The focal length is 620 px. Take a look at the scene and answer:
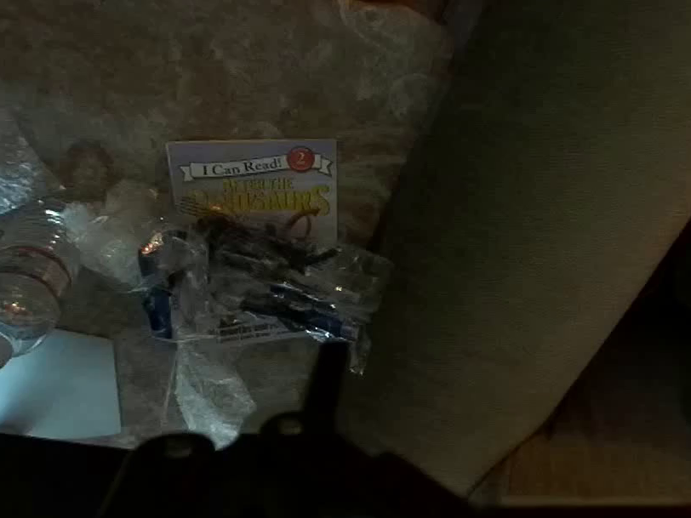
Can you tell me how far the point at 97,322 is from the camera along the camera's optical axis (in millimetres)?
687

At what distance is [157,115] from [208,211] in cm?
9.8

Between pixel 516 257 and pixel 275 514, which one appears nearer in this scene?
pixel 275 514

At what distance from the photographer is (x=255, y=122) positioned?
1.945 ft

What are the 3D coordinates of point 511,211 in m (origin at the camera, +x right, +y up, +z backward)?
(0.139, 0.040, -0.516)

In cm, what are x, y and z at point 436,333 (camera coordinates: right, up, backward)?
(8.5, -6.9, -57.4)

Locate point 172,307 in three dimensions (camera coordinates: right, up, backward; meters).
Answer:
(-0.164, -0.047, -0.612)

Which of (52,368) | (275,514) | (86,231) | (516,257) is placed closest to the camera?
(275,514)

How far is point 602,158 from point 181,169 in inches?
14.82

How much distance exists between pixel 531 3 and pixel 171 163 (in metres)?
0.345

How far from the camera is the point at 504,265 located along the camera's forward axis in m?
0.535

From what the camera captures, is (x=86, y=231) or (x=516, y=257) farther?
(x=86, y=231)

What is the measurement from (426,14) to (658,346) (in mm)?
449

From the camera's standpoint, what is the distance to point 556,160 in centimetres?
49.5

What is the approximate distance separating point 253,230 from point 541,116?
29.6 cm

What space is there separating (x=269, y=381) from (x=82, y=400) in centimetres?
20.6

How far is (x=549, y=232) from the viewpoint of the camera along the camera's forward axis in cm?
51.9

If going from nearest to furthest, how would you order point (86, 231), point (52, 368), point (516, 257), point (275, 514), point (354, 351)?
1. point (275, 514)
2. point (516, 257)
3. point (86, 231)
4. point (354, 351)
5. point (52, 368)

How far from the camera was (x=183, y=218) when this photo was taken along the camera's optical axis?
0.605m

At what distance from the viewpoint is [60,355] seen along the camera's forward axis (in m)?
0.699

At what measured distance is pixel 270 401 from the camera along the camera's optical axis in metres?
0.768

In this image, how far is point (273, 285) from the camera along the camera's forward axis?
2.047 feet

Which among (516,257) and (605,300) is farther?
(605,300)
